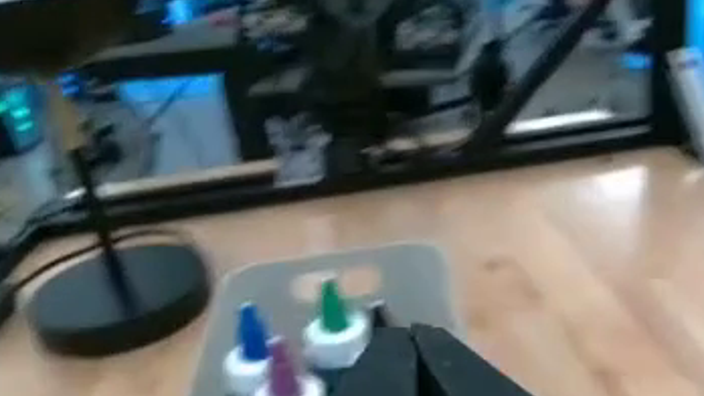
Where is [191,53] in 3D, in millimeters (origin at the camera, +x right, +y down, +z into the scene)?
(-282, -252, 1154)

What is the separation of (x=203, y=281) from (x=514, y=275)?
0.255 metres

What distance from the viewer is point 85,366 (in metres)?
0.484

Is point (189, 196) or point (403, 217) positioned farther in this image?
point (189, 196)

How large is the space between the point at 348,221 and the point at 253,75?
0.528 metres

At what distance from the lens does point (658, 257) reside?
1.698 ft

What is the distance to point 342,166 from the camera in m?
0.747

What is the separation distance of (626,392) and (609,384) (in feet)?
0.037

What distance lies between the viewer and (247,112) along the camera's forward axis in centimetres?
114.1

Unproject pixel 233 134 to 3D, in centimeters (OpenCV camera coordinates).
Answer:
(-21.0, -11.2, 116.3)

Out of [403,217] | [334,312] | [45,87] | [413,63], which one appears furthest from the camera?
[413,63]

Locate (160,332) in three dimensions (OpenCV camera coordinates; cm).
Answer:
(-15.0, 10.5, 50.5)

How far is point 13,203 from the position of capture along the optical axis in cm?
337.1

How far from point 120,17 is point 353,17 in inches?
6.67

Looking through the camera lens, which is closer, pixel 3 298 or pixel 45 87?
pixel 45 87

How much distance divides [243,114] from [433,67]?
36.0 centimetres

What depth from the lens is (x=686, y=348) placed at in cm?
40.8

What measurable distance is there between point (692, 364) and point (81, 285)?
47.0 centimetres

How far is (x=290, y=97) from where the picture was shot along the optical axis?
110.1cm

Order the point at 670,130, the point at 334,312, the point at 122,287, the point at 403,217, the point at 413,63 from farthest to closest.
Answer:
the point at 413,63 > the point at 670,130 > the point at 403,217 > the point at 122,287 > the point at 334,312

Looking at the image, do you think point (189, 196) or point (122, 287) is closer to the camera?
point (122, 287)

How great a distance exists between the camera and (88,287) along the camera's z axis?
55.1 cm

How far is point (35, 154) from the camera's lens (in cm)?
396.1
